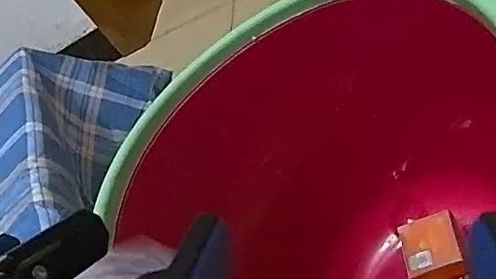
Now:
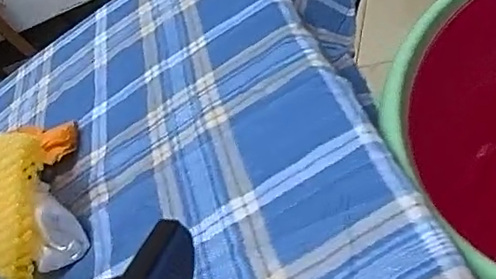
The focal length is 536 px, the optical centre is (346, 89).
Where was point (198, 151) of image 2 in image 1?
out of view
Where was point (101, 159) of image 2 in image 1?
out of view
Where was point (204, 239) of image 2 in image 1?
out of view
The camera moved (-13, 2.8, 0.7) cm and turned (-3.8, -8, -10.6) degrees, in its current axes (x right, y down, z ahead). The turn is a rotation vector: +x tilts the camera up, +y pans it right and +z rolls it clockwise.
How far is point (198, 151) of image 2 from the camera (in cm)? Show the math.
In image 1: out of view, so can't triangulate
Depth by eye: about 27.0 cm
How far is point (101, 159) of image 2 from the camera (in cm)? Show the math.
In image 1: out of view, so can't triangulate
Depth by eye: about 30.2 cm
